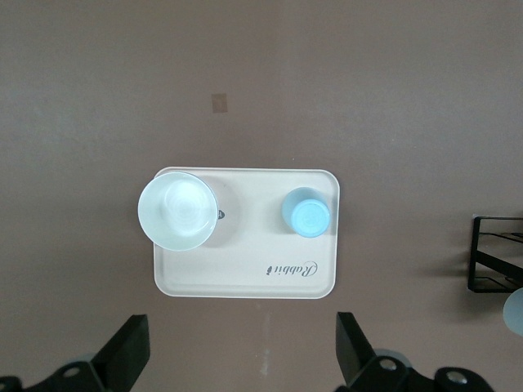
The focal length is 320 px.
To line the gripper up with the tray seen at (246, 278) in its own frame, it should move 2.1 centimeters left and 10.7 centimeters down.
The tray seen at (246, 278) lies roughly 38.9 centimeters from the fingertips.
